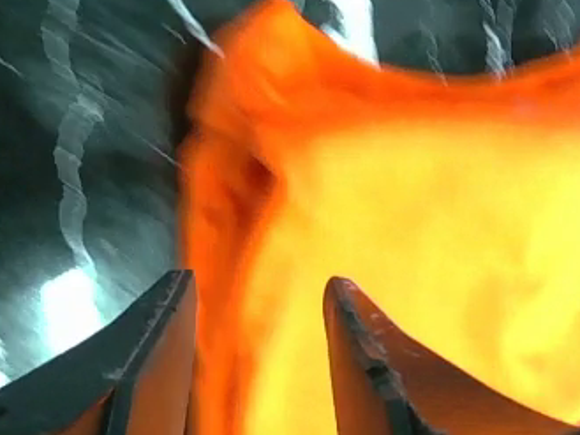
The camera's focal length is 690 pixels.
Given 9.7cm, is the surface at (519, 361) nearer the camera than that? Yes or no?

No.

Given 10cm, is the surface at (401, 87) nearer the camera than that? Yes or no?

No.

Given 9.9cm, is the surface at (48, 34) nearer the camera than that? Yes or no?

No.

